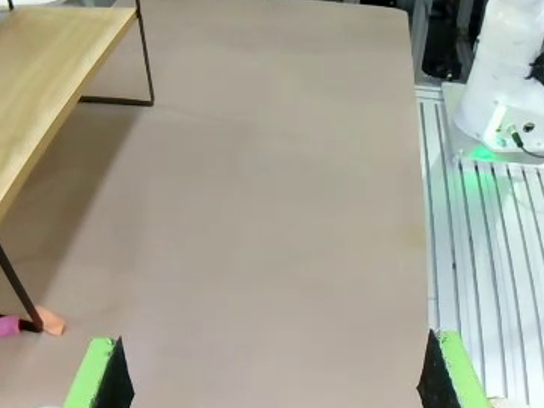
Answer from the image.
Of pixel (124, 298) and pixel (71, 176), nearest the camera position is pixel (124, 298).
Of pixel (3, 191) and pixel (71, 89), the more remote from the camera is pixel (71, 89).
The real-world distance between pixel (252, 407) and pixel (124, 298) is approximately 18.2 cm.
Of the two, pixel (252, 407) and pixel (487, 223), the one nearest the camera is pixel (252, 407).
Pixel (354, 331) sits 53.9 cm from the camera.
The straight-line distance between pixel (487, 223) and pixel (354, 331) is 40.4 cm.
